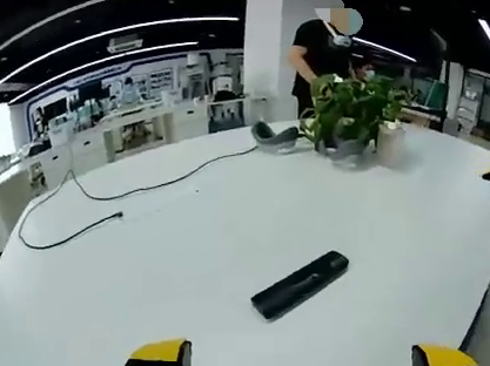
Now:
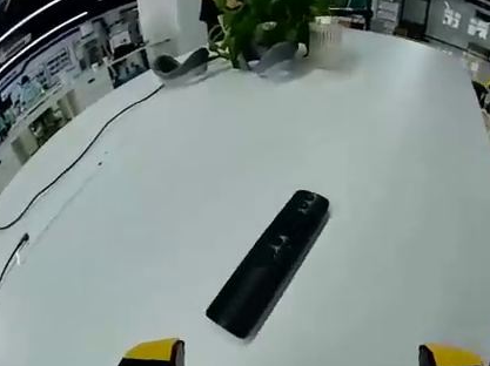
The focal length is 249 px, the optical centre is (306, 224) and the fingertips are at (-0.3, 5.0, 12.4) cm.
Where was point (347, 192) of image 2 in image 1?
[368, 257]
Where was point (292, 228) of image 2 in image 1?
[320, 269]
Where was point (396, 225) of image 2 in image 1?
[391, 286]
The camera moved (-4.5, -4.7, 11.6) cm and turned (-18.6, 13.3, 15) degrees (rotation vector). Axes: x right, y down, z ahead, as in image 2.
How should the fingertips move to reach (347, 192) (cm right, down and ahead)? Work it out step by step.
Same point in image 1: (368, 257)
Lens distortion: small
Without the rotation = (368, 257) rotated by (18.6, -13.3, -15) degrees = (305, 167)
Disparity in x = 305 − 347 = -42 px
Pixels from centre = 305 − 306 = -1 px
Depth = (focal length × move right − pixels from centre × move ahead) / disparity = (249 × (-4.5) − (-1) × 11.6) / (-42) = (-1120.5 − (-11.6)) / (-42) = -1108.9 / (-42) = 26.4 cm
Right of the camera = (x − centre x) × depth / focal length = (347 − 306) × 26.4 / 249 = 4.3 cm
Down from the camera = (y − centre y) × depth / focal length = (192 − 224) × 26.4 / 249 = -3.4 cm
Offset = (right, down, depth) − fingertips = (4.3, -3.4, 26.4) − (-0.3, 5.0, 12.4) = (4.6, -8.4, 14.0) cm
Between the fingers? no
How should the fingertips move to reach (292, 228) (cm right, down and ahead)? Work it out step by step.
Same point in image 1: (320, 269)
Lens distortion: small
Without the rotation = (320, 269) rotated by (18.6, -13.3, -15) degrees = (263, 191)
Disparity in y = 191 − 228 = -37 px
Pixels from centre = 191 − 224 = -33 px
Depth = (focal length × move down − pixels from centre × move ahead) / disparity = (249 × (-4.7) − (-33) × 11.6) / (-37) = (-1170.3 − (-382.8)) / (-37) = -787.5 / (-37) = 21.3 cm
Right of the camera = (x − centre x) × depth / focal length = (292 − 306) × 21.3 / 249 = -1.2 cm
Down from the camera = (y − centre y) × depth / focal length = (228 − 224) × 21.3 / 249 = 0.3 cm
Offset = (right, down, depth) − fingertips = (-1.2, 0.3, 21.3) − (-0.3, 5.0, 12.4) = (-0.9, -4.7, 8.9) cm
Between the fingers? no
